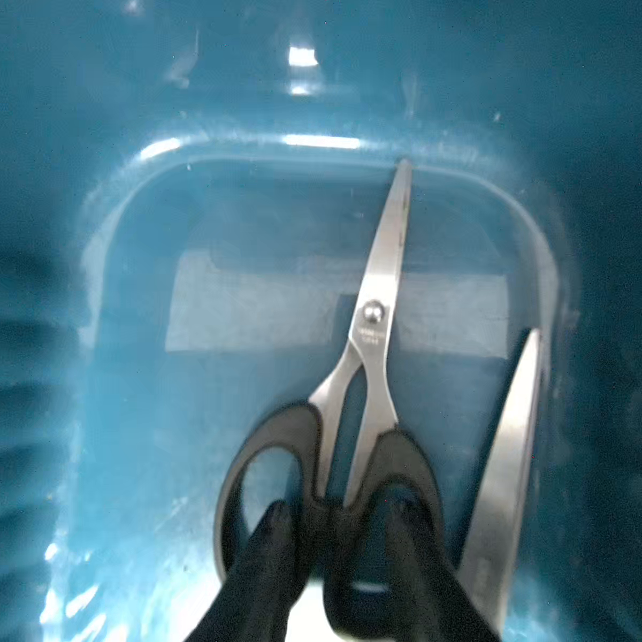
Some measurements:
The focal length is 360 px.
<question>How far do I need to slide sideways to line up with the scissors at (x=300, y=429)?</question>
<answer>About 13 mm to the left, I think.</answer>
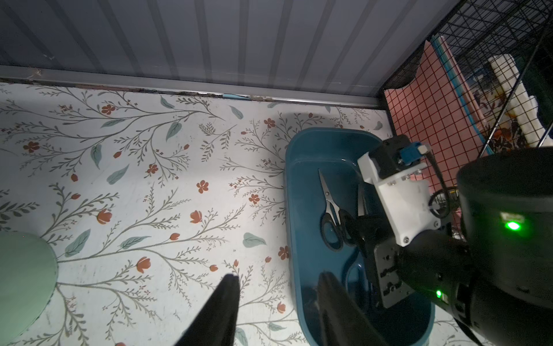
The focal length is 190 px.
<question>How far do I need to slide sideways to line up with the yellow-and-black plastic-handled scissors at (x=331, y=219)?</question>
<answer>About 82 mm to the right, I think.</answer>
